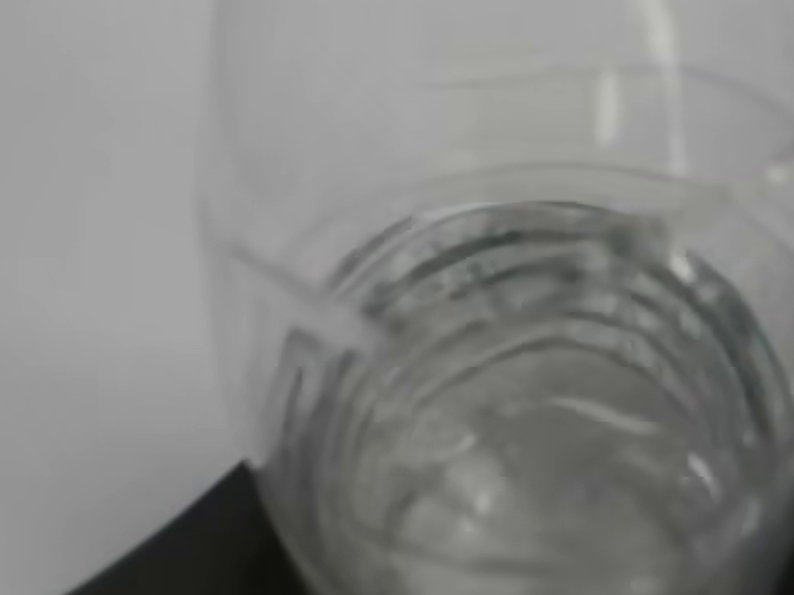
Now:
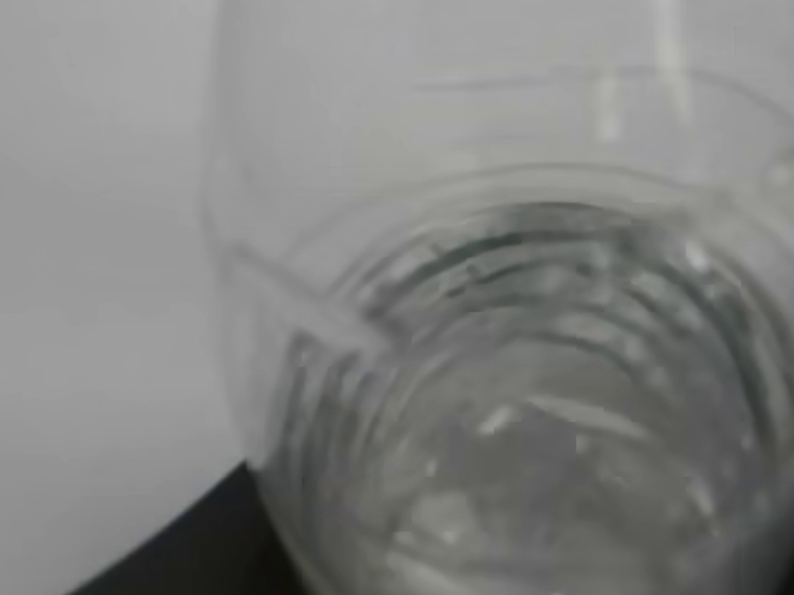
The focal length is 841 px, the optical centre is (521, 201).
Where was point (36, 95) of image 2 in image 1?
[182, 56]
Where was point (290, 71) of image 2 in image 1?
[420, 51]
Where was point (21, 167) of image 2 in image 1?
[167, 123]
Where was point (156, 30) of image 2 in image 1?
[295, 2]
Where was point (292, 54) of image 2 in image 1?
[423, 34]
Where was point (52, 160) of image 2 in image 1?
[196, 119]
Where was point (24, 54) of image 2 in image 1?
[172, 16]
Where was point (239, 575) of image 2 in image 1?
on the gripper
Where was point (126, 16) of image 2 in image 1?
out of view
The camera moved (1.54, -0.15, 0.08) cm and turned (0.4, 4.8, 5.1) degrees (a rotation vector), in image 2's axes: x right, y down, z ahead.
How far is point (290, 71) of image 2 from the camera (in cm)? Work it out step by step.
Same point in image 1: (420, 51)
Lens distortion: small
Without the rotation = (420, 51) rotated by (-0.4, -4.8, -5.1) degrees = (335, 68)
Disparity in x = 335 - 290 = 45 px
Pixels from centre = 335 - 521 = -186 px
Depth = (focal length · move right - pixels from centre · move ahead) / disparity = (841 · 1.54 - (-186) · 0.08) / 45 = (1295.14 - (-14.88)) / 45 = 1310.02 / 45 = 29.1 cm
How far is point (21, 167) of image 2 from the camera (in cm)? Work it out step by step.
Same point in image 1: (167, 123)
Lens distortion: small
Without the rotation = (167, 123) rotated by (-0.4, -4.8, -5.1) degrees = (76, 162)
Disparity in x = 76 - 21 = 55 px
Pixels from centre = 76 - 521 = -445 px
Depth = (focal length · move right - pixels from centre · move ahead) / disparity = (841 · 1.54 - (-445) · 0.08) / 55 = (1295.14 - (-35.6)) / 55 = 1330.74 / 55 = 24.2 cm
